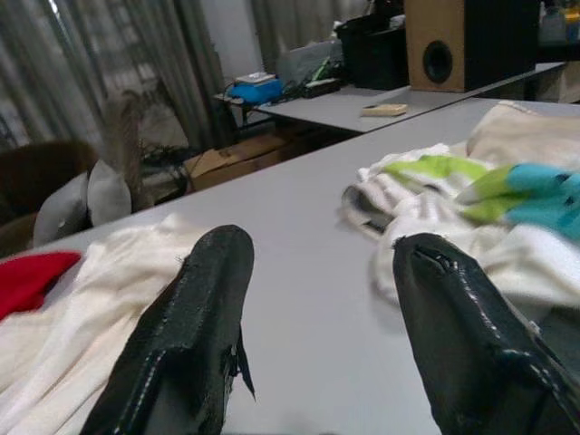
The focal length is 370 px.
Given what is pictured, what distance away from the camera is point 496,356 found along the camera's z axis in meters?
0.059

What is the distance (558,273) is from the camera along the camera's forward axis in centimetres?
21.8

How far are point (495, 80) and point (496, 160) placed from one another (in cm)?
61.9

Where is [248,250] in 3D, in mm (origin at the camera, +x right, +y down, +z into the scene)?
(-12, 8, 100)

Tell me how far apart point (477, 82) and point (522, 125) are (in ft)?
1.351

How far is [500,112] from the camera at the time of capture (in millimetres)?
653

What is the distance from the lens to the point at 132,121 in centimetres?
126.0

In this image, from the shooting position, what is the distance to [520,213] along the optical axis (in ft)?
0.917

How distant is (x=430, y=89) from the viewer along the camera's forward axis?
1.041m

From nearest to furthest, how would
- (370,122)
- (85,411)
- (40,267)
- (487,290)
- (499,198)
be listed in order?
(487,290) → (85,411) → (499,198) → (40,267) → (370,122)

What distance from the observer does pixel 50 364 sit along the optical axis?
0.883 ft

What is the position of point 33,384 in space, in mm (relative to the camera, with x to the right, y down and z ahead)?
(-173, 110, 248)

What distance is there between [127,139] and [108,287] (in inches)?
39.95

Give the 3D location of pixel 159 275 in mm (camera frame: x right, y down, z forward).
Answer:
(-150, 62, 416)

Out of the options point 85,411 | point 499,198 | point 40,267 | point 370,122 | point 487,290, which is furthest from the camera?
point 370,122

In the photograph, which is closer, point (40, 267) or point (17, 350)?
point (17, 350)

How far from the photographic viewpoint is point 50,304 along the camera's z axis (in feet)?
1.522

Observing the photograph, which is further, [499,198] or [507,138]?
[507,138]

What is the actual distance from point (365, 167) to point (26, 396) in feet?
1.786

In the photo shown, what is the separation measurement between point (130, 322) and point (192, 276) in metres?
0.317

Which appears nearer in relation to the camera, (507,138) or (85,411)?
(85,411)

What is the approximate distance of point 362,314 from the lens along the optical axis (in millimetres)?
336

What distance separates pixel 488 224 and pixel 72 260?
1.784 feet
